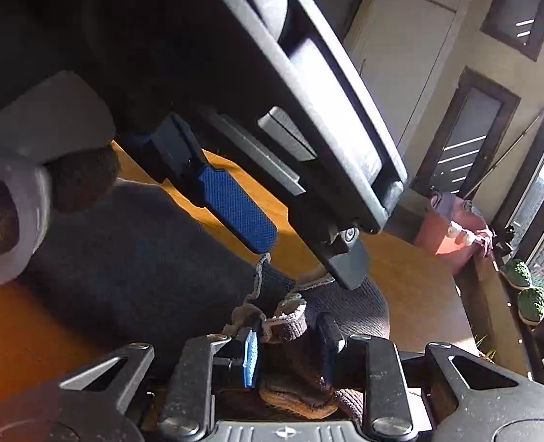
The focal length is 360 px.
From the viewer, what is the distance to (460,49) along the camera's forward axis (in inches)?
80.84

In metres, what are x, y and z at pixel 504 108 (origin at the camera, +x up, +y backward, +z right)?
(0.804, -2.033, 1.600)

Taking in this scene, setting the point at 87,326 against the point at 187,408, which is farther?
the point at 87,326

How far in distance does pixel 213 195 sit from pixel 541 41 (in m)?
2.805

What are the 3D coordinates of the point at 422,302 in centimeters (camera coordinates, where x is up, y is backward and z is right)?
(-8.3, -33.9, 15.4)

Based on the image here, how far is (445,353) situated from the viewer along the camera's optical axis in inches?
3.16

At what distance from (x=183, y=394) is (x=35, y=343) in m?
0.140

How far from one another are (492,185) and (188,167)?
102.20 inches

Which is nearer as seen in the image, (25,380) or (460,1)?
(25,380)

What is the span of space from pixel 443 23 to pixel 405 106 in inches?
27.61

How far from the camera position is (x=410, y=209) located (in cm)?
250.3

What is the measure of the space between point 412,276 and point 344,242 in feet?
0.990

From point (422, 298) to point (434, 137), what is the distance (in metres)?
2.294

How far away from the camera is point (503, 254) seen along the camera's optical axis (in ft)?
5.917

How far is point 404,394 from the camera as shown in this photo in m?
0.066

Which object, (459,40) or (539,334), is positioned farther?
(459,40)

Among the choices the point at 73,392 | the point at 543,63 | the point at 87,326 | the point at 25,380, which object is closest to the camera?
the point at 73,392

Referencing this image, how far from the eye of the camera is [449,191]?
93.10 inches

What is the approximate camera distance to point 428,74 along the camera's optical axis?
218.6 centimetres

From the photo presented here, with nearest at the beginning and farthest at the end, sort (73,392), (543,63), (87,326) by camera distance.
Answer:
(73,392), (87,326), (543,63)

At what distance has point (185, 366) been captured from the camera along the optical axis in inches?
3.06

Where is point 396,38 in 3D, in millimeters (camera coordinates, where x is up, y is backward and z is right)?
(1296, -2197, 861)

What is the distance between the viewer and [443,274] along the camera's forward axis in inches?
16.60
